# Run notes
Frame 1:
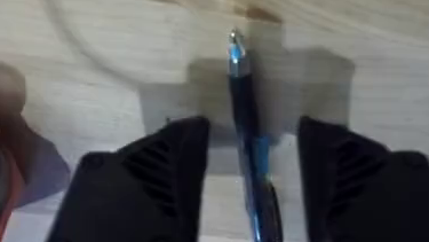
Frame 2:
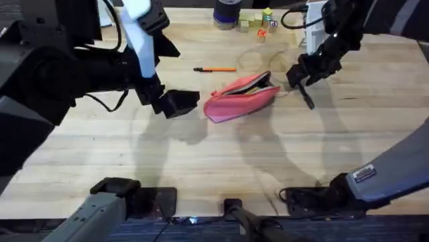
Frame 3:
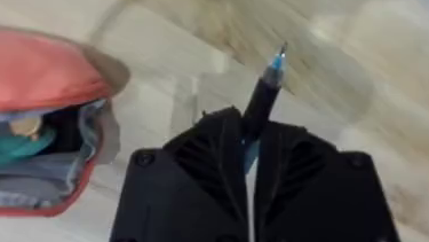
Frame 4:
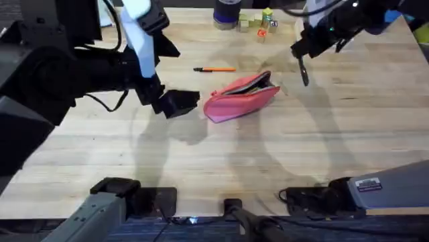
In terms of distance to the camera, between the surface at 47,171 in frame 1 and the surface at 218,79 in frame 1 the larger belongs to the surface at 47,171 in frame 1.
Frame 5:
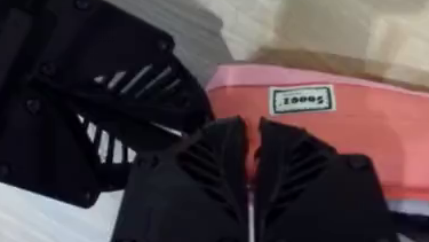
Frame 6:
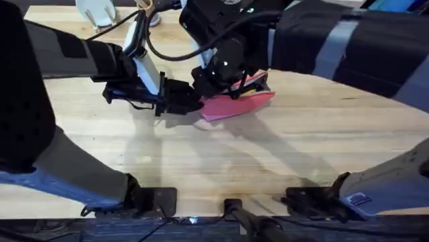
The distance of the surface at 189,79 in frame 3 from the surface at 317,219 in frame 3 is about 0.197 meters.
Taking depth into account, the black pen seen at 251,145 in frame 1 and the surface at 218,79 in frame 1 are 0.036 meters apart.
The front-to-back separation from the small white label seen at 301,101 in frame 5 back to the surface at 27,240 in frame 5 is 0.129 meters.
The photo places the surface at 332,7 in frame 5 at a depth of 0.260 meters.
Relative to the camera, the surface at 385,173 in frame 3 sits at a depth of 0.336 meters.
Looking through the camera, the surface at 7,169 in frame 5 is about 0.178 meters away.
